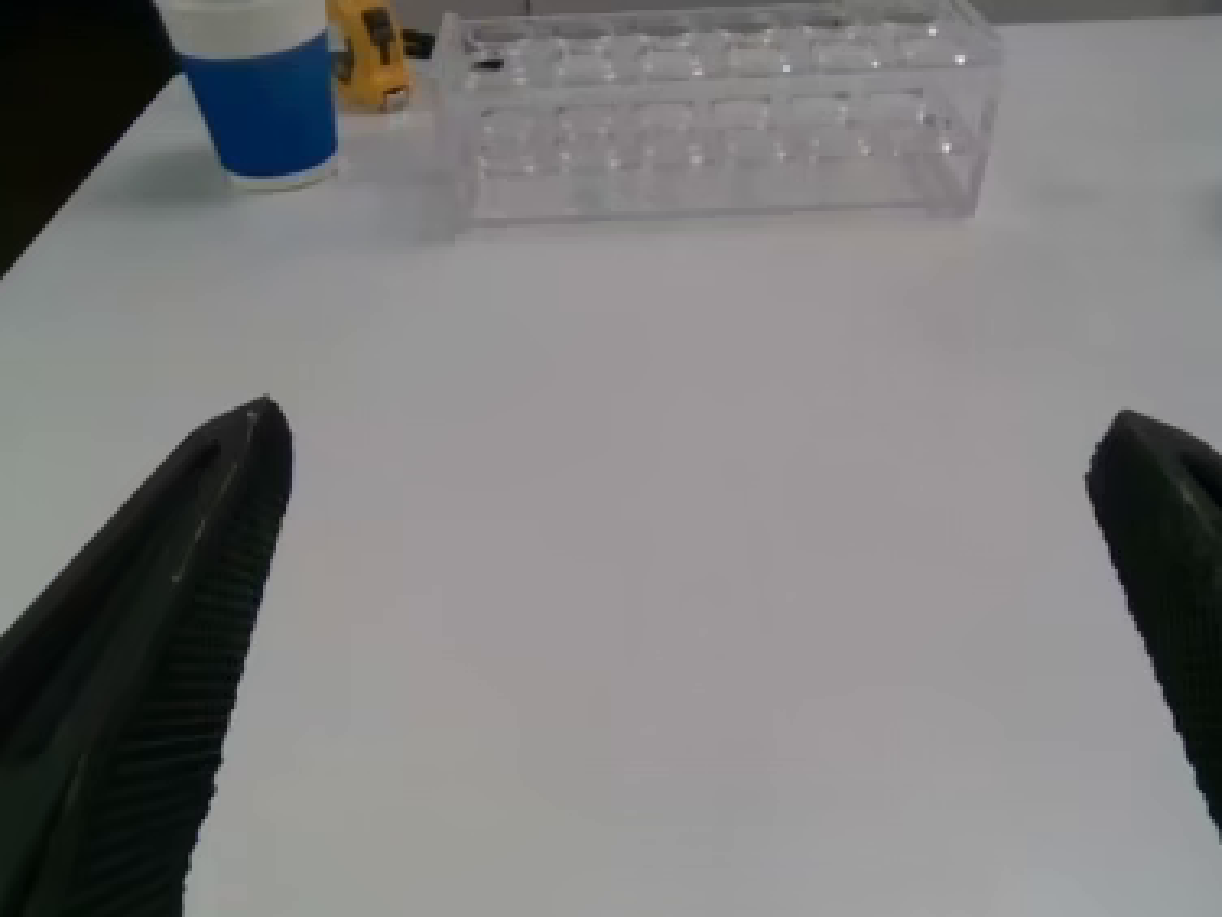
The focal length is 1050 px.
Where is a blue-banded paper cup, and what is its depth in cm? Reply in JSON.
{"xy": [245, 30], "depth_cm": 46.4}
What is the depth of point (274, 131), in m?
0.496
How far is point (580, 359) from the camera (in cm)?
39.0
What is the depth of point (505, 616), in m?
0.295
